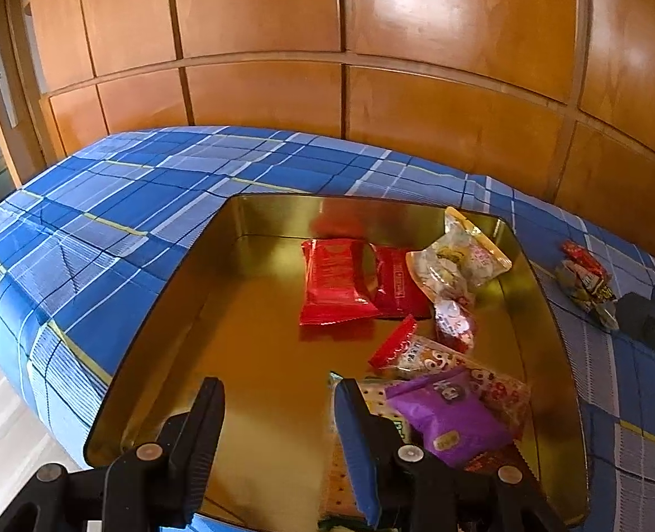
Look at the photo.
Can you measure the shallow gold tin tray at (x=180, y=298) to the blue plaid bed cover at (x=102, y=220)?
Roughly 10.2 inches
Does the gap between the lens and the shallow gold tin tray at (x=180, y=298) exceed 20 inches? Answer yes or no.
No
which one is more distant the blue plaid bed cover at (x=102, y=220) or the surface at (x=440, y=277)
The blue plaid bed cover at (x=102, y=220)
